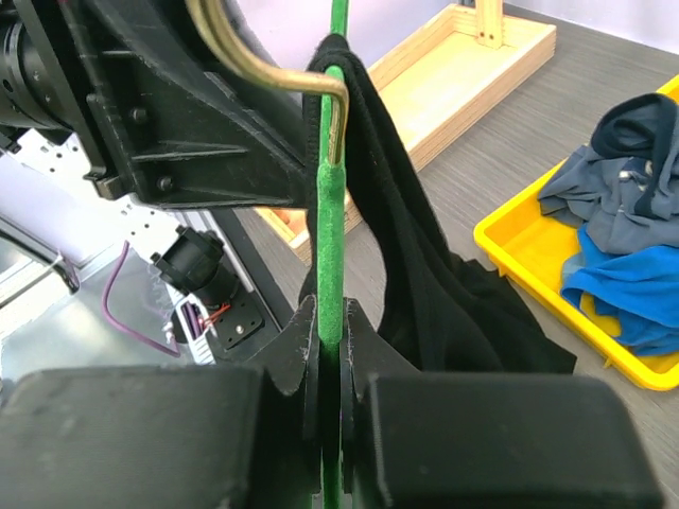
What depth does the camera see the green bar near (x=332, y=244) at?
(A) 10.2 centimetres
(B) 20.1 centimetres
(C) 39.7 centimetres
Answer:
(A)
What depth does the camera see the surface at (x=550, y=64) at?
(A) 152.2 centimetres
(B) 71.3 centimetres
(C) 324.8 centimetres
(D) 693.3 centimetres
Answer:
(B)
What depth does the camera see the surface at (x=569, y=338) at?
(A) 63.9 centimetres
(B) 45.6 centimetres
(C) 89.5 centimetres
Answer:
(B)
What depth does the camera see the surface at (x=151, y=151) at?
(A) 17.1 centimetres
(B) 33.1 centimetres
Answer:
(A)
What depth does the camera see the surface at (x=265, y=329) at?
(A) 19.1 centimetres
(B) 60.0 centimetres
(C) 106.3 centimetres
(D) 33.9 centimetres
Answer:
(B)
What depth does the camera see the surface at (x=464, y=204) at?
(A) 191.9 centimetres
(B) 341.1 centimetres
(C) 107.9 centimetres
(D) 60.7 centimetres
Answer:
(D)
